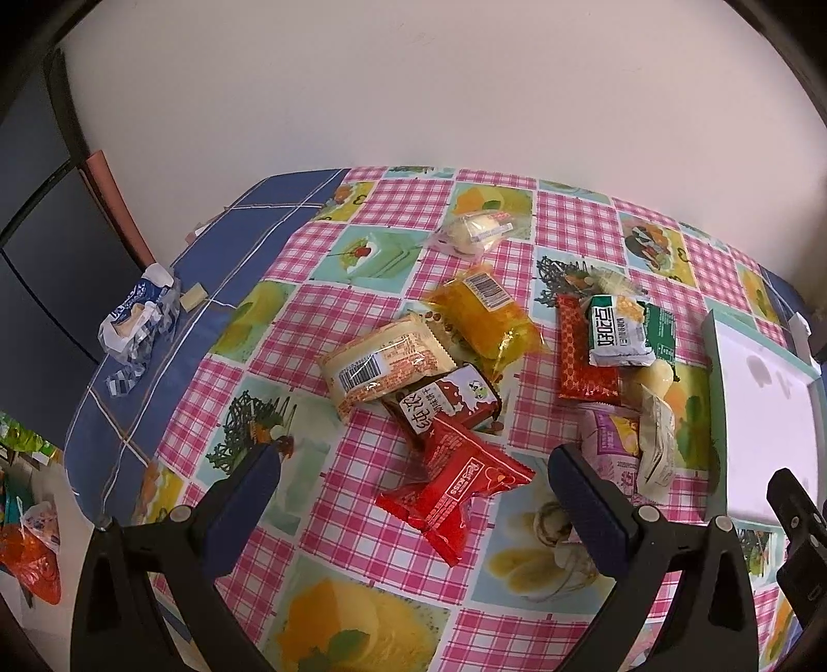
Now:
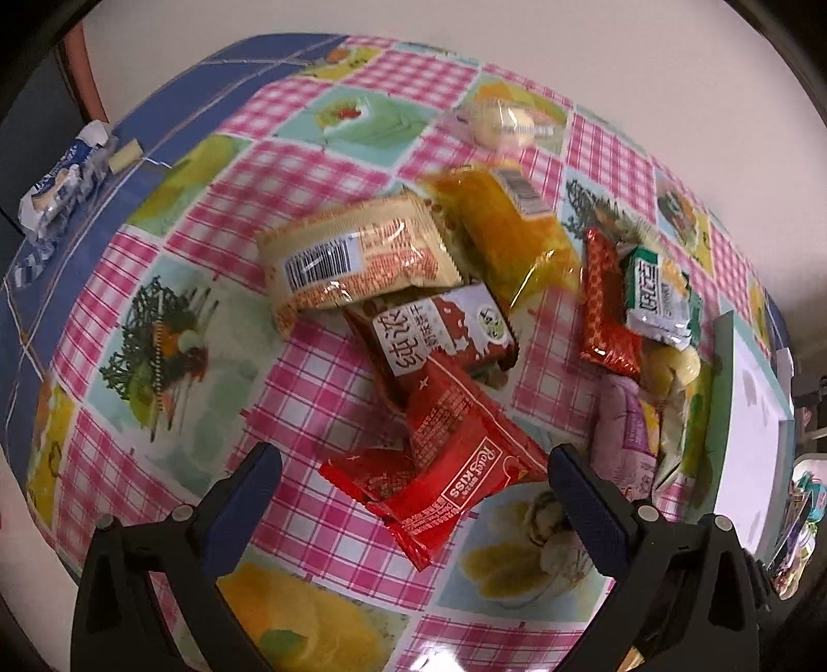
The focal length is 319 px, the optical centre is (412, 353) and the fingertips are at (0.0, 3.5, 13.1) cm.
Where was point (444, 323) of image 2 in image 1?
[445, 396]
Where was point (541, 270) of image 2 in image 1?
[509, 344]
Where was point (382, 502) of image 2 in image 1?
[412, 508]
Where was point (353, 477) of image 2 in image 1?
[395, 498]
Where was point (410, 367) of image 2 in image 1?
[426, 427]
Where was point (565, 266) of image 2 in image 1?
[539, 334]
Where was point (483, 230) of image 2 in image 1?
[465, 327]
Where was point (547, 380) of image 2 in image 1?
[536, 421]
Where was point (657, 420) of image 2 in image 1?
[633, 427]
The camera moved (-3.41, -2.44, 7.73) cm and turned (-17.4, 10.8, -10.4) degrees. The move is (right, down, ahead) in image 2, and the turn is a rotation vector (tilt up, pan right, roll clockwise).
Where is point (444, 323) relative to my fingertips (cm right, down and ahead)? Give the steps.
Same point in image 1: (445, 396)
Lens distortion: small
With the camera's turn undone = (445, 396) rotated by (17.4, -10.8, 10.4) degrees = (385, 298)
Parallax in x = 385 - 444 = -59 px
Pixels from centre = 385 - 412 = -27 px
Depth = (focal length × move right - pixels from centre × move ahead) / parallax = (319 × (-3.41) - (-27) × 7.73) / (-59) = (-1087.79 - (-208.71)) / (-59) = -879.08 / (-59) = 14.9 cm
Right of the camera = (x - centre x) × depth / focal length = (444 - 412) × 14.9 / 319 = 1.5 cm
Down from the camera = (y - centre y) × depth / focal length = (323 - 353) × 14.9 / 319 = -1.4 cm
Offset = (right, down, depth) - fingertips = (1.5, -1.4, 14.9) - (0.0, 3.5, 13.1) = (1.5, -4.9, 1.8) cm
Between the fingers? no
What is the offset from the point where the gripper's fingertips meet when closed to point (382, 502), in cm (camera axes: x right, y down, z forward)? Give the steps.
Same point in image 1: (412, 508)
Lens distortion: small
With the camera's turn undone = (412, 508) rotated by (17.4, -10.8, 10.4) degrees = (336, 396)
Parallax in y = 396 - 502 = -106 px
Pixels from centre = 396 - 353 = 43 px
Depth = (focal length × move down - pixels from centre × move ahead) / parallax = (319 × (-2.44) - 43 × 7.73) / (-106) = (-778.36 - 332.39) / (-106) = -1110.75 / (-106) = 10.5 cm
Right of the camera ≈ -1.1 cm
Down from the camera ≈ 5.3 cm
Offset = (right, down, depth) - fingertips = (-1.1, 5.3, 10.5) - (0.0, 3.5, 13.1) = (-1.1, 1.8, -2.6) cm
Between the fingers? maybe
